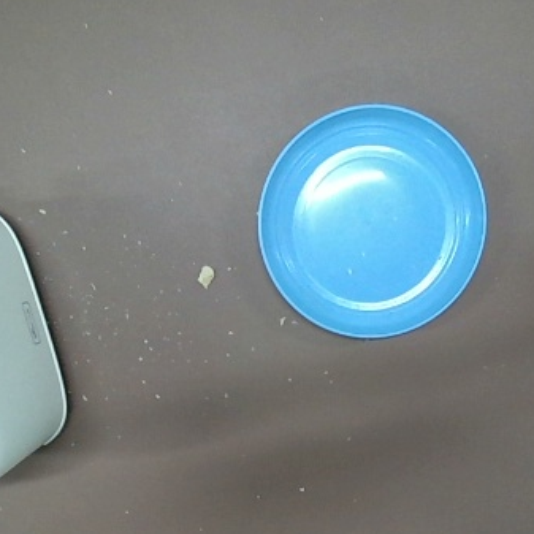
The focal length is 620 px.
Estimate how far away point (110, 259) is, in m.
0.56
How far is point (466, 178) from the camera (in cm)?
53.1
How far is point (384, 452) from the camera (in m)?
0.60
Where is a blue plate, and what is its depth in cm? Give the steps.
Position in the image: (374, 198)
Edges: (290, 303), (454, 139)
Size in the image = √((454 − 290)² + (303 − 139)²) = 232 px
Real size ≈ 19.8 cm
Depth = focal length × real size ÷ size in the image = 620 × 19.8 ÷ 232 = 52.9 cm
